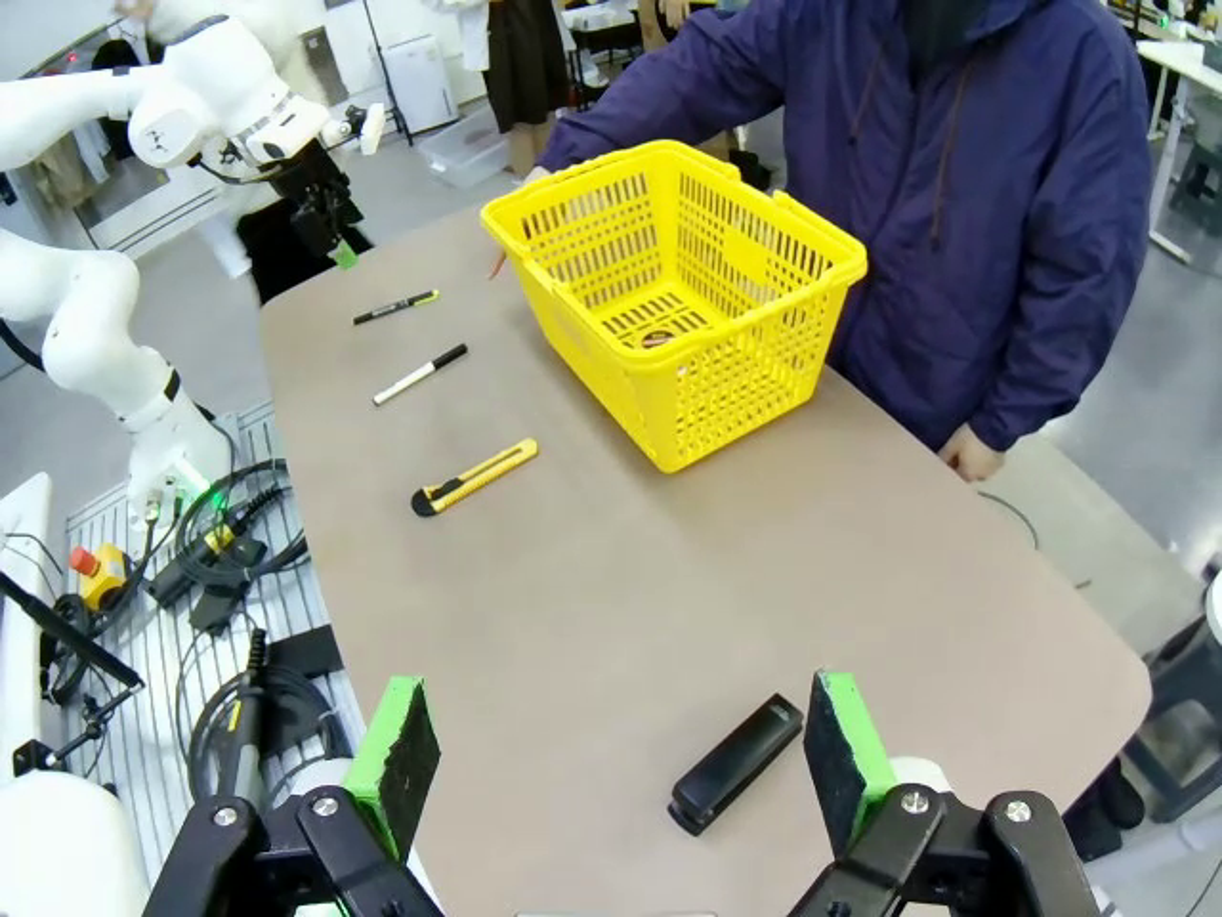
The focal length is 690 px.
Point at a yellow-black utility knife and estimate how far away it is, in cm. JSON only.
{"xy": [474, 480], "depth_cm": 70.6}
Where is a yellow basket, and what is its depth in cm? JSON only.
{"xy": [669, 287], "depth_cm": 86.8}
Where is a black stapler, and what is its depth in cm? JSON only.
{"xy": [736, 763], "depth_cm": 45.6}
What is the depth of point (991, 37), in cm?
45.5
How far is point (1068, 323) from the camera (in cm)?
54.5
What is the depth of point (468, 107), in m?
3.810
